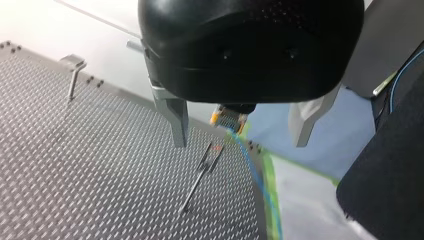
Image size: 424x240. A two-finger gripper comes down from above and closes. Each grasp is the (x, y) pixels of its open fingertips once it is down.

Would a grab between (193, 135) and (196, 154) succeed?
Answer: No

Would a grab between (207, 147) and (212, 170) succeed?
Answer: Yes

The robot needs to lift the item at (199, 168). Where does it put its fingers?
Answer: [[196, 147], [223, 171]]

